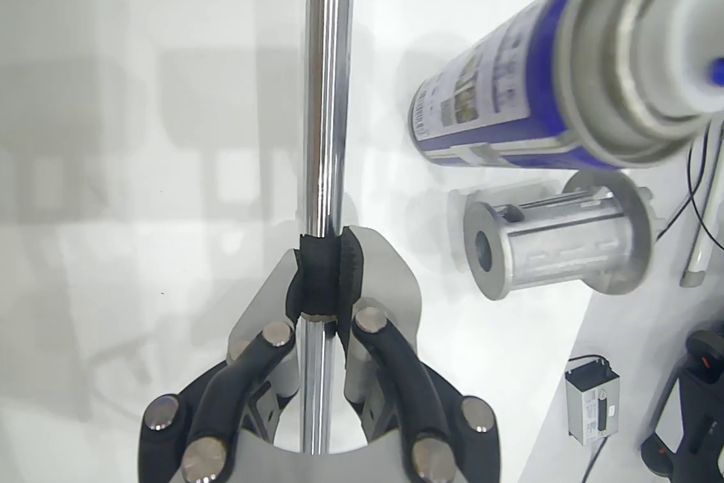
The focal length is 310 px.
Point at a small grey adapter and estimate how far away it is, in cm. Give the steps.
Position in the image: (591, 407)
Edges: (566, 400), (619, 400)
Size in the image = 619 - 566 = 53 px
Actual size ≈ 15.2 cm
Distance = focal length * actual size / size in the image = 310 * 15.2 / 53 = 88.9 cm
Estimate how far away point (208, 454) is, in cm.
6.3
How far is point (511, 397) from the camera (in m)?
0.20
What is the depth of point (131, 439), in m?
0.20
